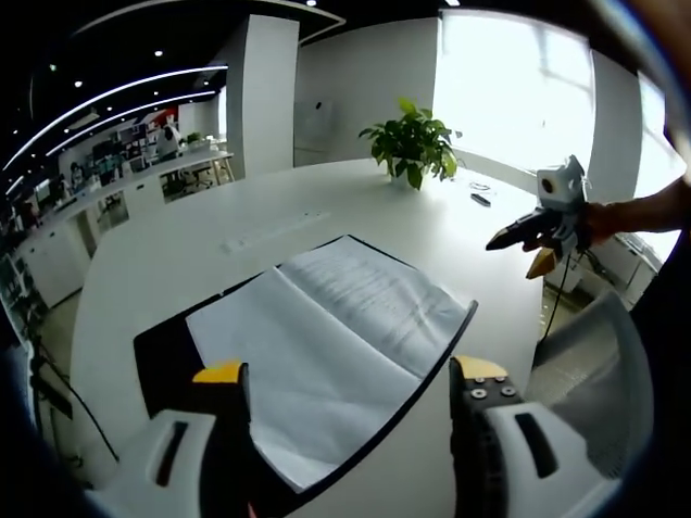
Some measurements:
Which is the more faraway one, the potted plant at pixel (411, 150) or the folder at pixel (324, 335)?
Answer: potted plant
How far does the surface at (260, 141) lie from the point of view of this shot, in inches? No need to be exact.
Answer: 95
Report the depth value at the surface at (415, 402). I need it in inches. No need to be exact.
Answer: 8
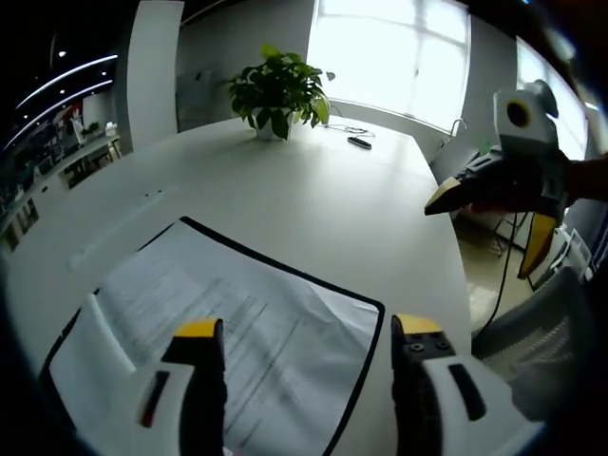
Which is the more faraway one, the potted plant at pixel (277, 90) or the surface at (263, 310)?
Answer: potted plant at pixel (277, 90)
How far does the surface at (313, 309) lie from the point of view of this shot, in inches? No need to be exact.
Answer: 7
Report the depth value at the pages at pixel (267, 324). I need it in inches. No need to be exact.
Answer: 6
